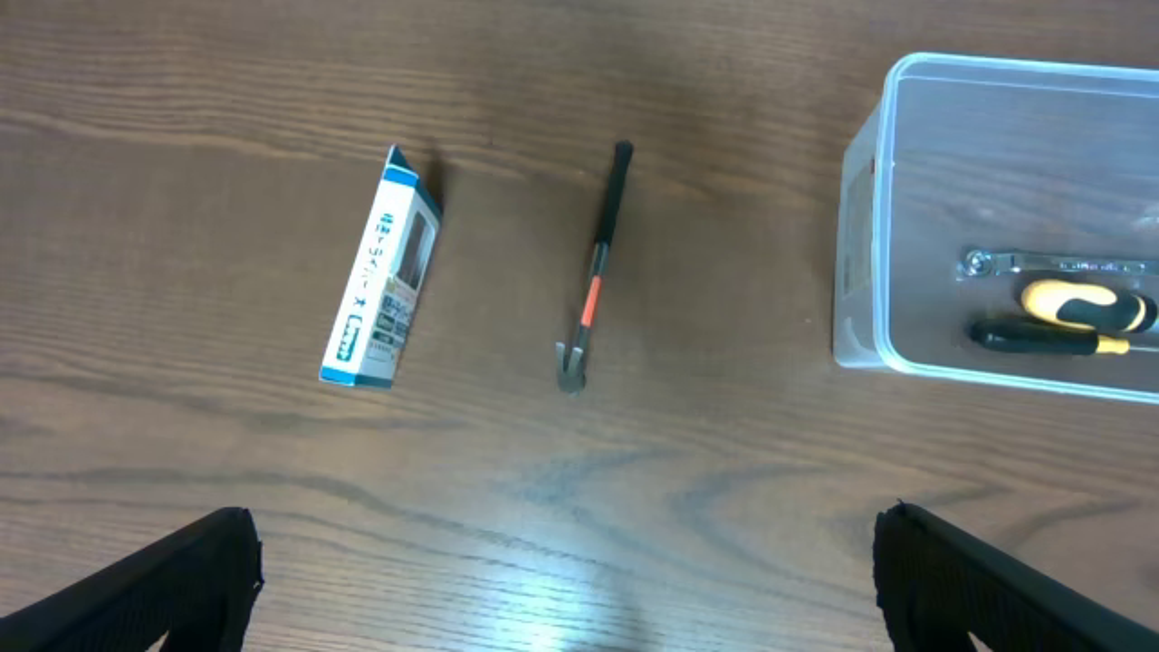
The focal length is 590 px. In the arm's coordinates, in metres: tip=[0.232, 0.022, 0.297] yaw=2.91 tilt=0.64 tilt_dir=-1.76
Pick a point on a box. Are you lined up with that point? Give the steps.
Box: pixel (381, 297)
Going straight down, the gripper lands at: (594, 461)
Gap right in the picture ≈ -0.126 m
Gap up in the picture ≈ 0.095 m
Picture right, in the arm's axes = (cos(yaw), sin(yaw)) = (cos(2.91), sin(2.91)) = (-0.973, 0.230)
Picture up, in the arm's axes = (-sin(yaw), cos(yaw)) = (-0.230, -0.973)
Move = gap right × picture right + gap up × picture up = -0.126 × (-0.973, 0.230) + 0.095 × (-0.230, -0.973) = (0.101, -0.121) m
Goal = tip + move = (0.232, 0.022) + (0.101, -0.121) = (0.333, -0.099) m
Length of the move = √(0.101² + (-0.121)²) = 0.158 m
Lined up (within 0.02 m)? 0.158 ≥ 0.02, so no
